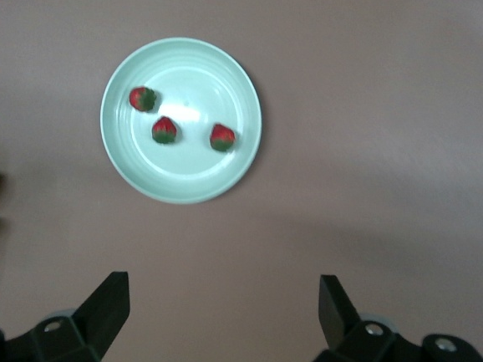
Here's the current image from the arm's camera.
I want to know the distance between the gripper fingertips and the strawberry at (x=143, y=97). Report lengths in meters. I'd put it at 0.291 meters.
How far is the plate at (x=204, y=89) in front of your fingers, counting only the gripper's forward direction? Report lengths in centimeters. Approximately 25.7 centimeters.
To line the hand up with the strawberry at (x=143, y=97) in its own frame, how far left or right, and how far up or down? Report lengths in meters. Go 0.112 meters to the left and 0.129 meters up.
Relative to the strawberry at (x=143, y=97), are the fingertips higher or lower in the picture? The fingertips are lower in the picture.
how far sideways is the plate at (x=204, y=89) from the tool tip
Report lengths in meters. Approximately 0.041 meters to the left.
